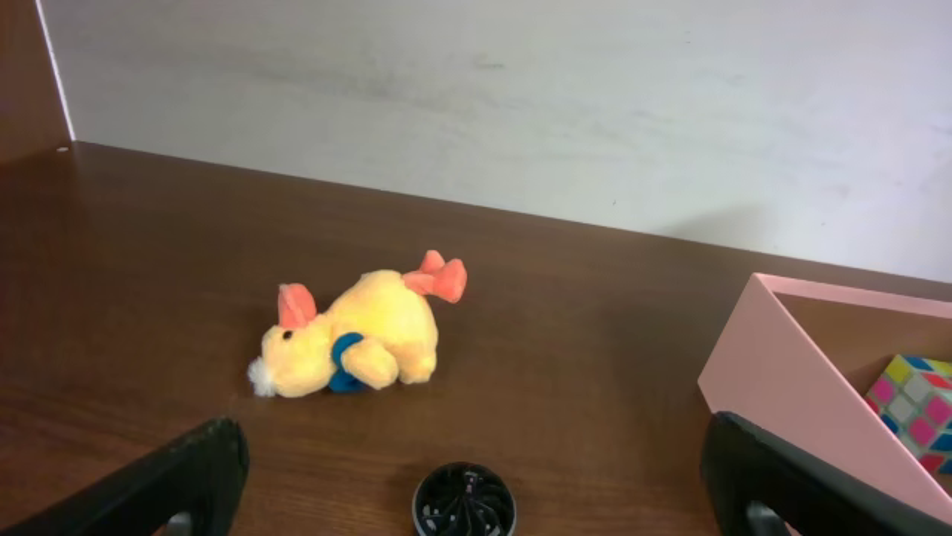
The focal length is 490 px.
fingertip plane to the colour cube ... 0.189 meters
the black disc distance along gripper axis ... 0.091 meters
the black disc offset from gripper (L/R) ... Left: 0.006 meters
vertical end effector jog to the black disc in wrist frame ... Down: 0.136 meters
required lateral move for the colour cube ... Right
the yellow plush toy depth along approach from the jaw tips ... 0.177 meters
